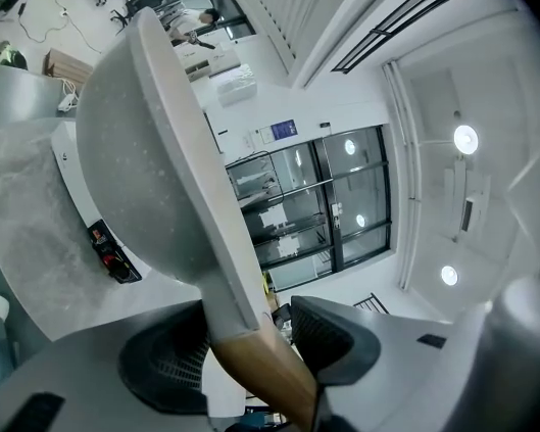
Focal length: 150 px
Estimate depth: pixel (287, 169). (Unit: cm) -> 292.3 cm.
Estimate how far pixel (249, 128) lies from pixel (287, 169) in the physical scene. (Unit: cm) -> 102.9 cm.
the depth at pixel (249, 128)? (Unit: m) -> 2.349 m.
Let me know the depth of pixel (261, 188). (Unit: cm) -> 269.0 cm.
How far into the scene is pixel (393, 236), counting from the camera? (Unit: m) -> 3.572 m.
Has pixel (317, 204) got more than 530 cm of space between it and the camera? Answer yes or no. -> No.
